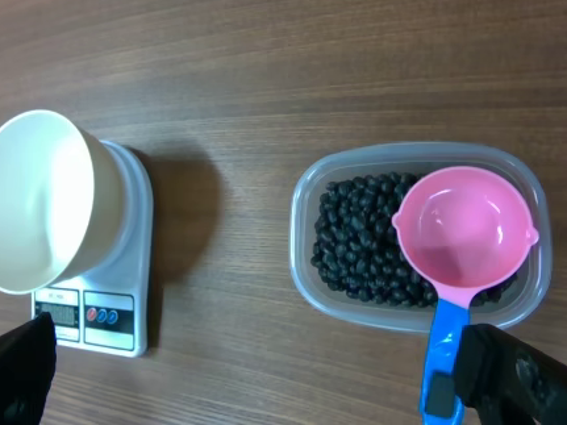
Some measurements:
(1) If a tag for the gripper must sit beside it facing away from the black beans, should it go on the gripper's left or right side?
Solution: left
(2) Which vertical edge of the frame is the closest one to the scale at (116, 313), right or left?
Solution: left
